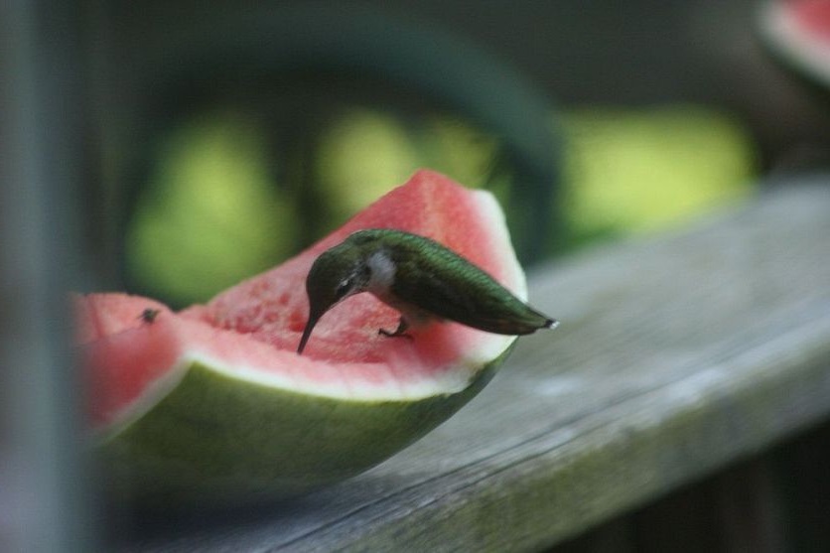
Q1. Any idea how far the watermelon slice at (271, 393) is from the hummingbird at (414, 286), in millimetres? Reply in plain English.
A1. I'd say 51 millimetres.

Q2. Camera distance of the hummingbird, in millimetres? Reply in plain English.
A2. That's 570 millimetres.

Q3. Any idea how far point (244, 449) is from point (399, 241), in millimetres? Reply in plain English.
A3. About 74 millimetres.

